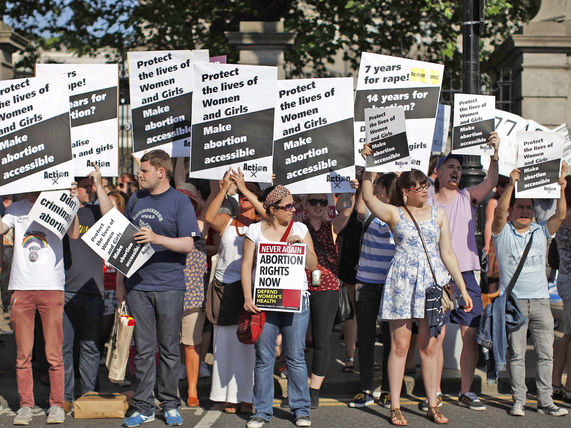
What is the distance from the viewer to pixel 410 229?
5352 millimetres

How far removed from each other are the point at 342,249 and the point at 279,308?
64.2 inches

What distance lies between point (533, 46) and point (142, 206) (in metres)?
6.54

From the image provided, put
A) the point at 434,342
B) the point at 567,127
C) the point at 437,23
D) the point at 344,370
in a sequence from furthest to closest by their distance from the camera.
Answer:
the point at 437,23
the point at 567,127
the point at 344,370
the point at 434,342

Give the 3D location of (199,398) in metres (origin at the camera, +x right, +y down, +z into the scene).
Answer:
(-0.80, 1.71, 6.18)

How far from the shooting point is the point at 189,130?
6.43 meters

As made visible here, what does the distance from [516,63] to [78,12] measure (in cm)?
877

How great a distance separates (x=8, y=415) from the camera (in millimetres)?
5608

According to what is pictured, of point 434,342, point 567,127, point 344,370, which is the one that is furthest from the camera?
point 567,127

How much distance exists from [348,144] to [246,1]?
26.1 feet

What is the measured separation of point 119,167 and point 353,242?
6.23m

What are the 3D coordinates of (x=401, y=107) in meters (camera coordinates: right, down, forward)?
(0.96, -0.88, 5.52)

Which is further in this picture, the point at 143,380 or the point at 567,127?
the point at 567,127

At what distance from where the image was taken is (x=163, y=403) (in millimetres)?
5485

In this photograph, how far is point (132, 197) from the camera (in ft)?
18.6

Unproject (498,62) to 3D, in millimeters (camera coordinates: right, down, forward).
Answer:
(3359, -2394, 10559)

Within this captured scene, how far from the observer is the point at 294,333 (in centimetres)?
544

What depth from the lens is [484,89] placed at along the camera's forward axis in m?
13.7

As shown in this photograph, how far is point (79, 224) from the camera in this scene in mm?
5841

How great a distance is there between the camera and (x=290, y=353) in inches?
214

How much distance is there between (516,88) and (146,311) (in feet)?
22.3

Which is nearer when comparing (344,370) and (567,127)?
(344,370)

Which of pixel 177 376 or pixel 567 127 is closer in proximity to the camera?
pixel 177 376
